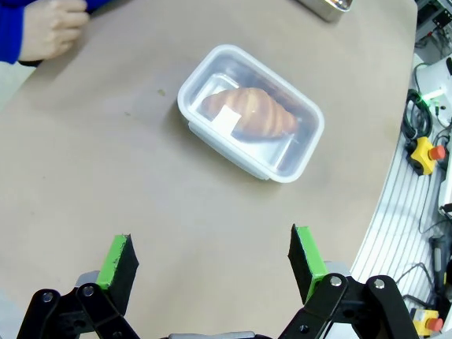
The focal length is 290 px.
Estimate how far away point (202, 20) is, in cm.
45.5
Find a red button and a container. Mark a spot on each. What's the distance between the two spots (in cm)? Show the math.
Red button: pixel (438, 153), depth: about 57.6 cm
Container: pixel (257, 121), depth: about 38.7 cm
Gap across the image: about 53.9 cm
Depth gap = 57.6 - 38.7 = 18.9 cm
Total distance = sqrt(gap across the image^2 + depth gap^2) = sqrt(53.9^2 + 18.9^2) = 57.1 cm
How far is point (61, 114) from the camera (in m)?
0.371
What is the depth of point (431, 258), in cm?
60.6
